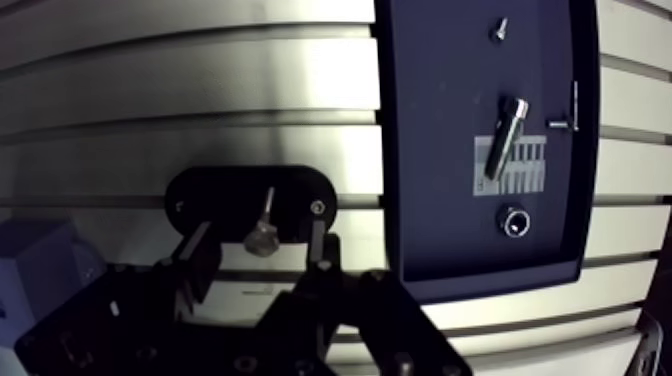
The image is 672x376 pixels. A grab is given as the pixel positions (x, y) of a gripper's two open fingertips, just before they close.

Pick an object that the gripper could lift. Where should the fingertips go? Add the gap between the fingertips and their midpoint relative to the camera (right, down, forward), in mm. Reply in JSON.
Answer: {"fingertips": [[492, 243], [529, 193]], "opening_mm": 39, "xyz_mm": [111, 13, 220]}

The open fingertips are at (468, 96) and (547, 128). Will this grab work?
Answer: Yes

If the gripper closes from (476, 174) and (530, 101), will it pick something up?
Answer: No

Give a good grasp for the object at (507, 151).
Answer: [[463, 123], [541, 150]]

